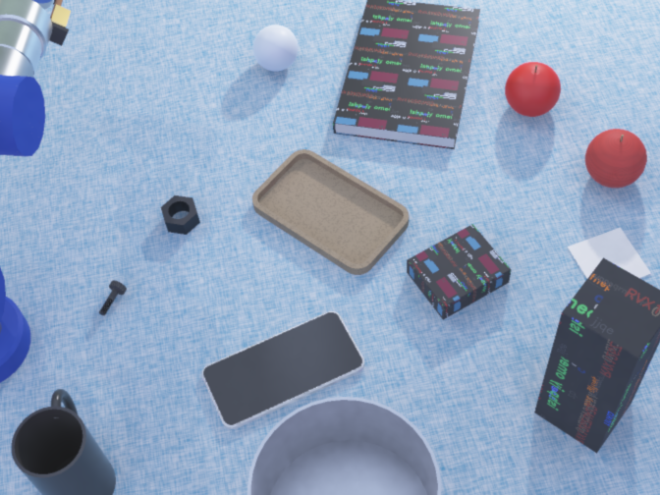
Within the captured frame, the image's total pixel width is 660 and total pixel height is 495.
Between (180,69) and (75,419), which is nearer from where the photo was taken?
(75,419)

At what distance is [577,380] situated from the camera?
2.984 feet

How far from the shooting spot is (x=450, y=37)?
1.271 metres

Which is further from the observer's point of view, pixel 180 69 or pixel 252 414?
pixel 180 69

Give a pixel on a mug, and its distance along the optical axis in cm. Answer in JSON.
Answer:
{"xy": [57, 448], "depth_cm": 98.7}

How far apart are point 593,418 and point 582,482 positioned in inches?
2.94

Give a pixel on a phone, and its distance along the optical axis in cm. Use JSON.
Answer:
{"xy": [282, 369], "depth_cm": 104.9}

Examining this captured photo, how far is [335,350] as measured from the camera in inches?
41.63

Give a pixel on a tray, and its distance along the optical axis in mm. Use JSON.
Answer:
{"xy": [331, 211], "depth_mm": 1159}

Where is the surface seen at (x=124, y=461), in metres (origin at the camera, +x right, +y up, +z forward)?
(-0.206, -0.214, 1.013)

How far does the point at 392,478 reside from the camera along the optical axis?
0.983 metres

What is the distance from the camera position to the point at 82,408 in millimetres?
1047

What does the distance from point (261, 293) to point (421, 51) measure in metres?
0.380

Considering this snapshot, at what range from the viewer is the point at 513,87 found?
1.186 meters

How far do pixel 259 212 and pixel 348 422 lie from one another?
0.296 meters

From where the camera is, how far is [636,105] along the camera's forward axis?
122.1 centimetres

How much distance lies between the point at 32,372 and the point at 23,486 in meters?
0.126

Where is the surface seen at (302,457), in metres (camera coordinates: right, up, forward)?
(-0.028, -0.207, 1.000)

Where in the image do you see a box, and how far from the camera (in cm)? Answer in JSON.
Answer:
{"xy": [602, 353], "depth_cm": 84.7}

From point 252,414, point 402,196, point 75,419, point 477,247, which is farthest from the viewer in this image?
point 402,196

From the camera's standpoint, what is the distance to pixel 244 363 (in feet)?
3.461
